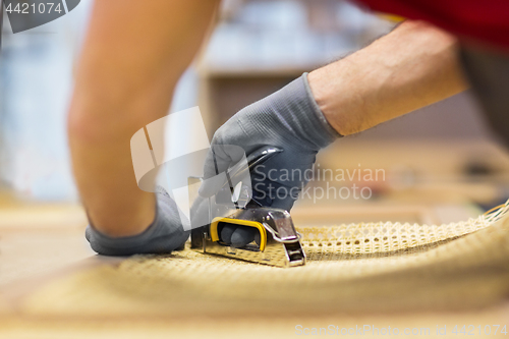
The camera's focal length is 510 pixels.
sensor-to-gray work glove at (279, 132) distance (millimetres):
594
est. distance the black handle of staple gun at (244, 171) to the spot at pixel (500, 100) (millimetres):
281
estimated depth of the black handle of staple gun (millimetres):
559
